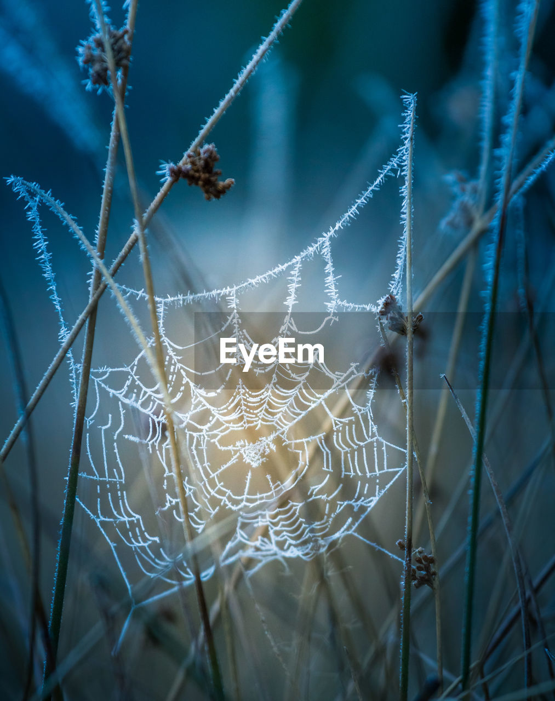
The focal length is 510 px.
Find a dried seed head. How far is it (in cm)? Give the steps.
Pixel: (200, 172)
Edge pixels: (164, 164), (233, 184)
Size in the image = sqrt((233 - 164)^2 + (184 - 164)^2) = 72 px
Actual size: about 2.7 cm
Distance from the camera = focal length * actual size / size in the image = 510 * 2.7 / 72 = 19.1 cm
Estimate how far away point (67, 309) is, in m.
0.275
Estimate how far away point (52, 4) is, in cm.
27.6
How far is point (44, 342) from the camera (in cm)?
27.8
